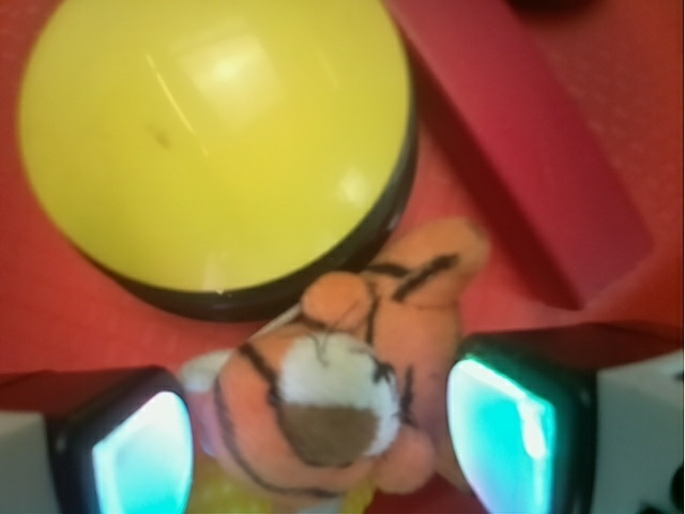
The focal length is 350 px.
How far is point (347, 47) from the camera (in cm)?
6.0
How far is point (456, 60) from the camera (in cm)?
8.0
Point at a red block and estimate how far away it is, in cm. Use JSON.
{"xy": [517, 141], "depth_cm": 8.0}
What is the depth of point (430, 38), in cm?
8.0
